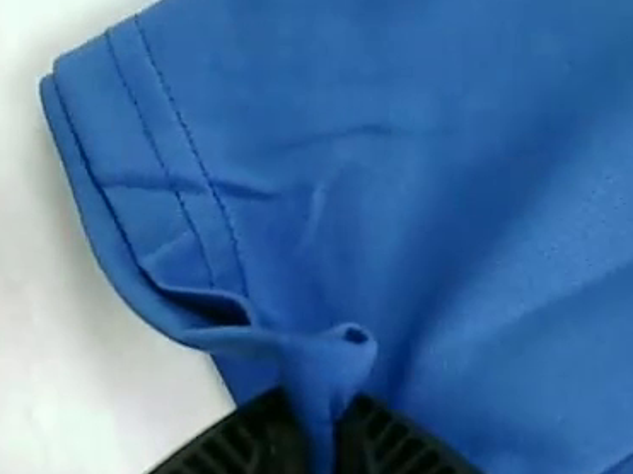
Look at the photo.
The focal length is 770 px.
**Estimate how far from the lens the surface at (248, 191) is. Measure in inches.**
7.1 inches.

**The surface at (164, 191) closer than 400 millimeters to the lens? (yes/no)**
Yes.

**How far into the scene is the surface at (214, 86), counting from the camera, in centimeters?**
18.1 centimeters.

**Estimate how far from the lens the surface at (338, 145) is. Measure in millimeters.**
181 millimeters.

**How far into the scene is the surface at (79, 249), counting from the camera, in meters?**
0.200 meters.

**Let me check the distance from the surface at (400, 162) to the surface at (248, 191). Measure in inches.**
1.4 inches.

